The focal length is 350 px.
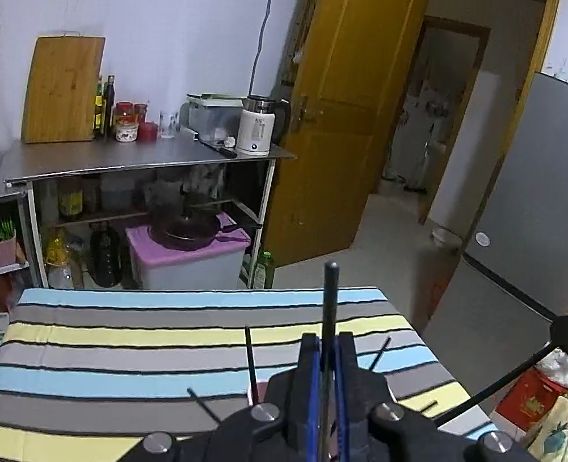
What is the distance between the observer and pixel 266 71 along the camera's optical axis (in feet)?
5.728

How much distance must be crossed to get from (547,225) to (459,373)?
731 millimetres

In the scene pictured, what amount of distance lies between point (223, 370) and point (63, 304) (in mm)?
319

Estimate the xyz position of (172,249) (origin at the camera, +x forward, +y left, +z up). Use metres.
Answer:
(1.414, 0.467, -0.074)

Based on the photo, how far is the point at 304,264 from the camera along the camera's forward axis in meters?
2.117

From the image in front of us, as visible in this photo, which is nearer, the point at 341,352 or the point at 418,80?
the point at 341,352

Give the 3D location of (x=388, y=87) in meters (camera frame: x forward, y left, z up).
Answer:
(1.861, -0.588, 0.847)

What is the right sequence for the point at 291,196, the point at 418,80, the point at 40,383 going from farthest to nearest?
the point at 418,80, the point at 291,196, the point at 40,383

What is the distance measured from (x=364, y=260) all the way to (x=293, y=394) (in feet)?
7.572

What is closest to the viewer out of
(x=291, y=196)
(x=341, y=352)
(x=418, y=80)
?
(x=341, y=352)

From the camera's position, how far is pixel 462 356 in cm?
125.1

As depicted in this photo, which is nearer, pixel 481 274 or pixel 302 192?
pixel 481 274

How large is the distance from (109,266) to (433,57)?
3.609 m

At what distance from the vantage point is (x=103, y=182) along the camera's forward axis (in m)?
1.374

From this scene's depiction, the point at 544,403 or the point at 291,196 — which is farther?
the point at 291,196

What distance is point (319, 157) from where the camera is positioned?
180.7 cm

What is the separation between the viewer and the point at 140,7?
1.188 metres

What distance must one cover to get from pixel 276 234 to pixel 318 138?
1.812 ft

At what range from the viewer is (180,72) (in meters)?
1.462

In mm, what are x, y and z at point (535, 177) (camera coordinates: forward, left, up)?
(962, -850, 199)

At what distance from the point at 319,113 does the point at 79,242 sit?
1.292 metres

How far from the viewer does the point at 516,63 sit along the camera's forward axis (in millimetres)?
2162

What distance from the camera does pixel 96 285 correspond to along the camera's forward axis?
1.515 m
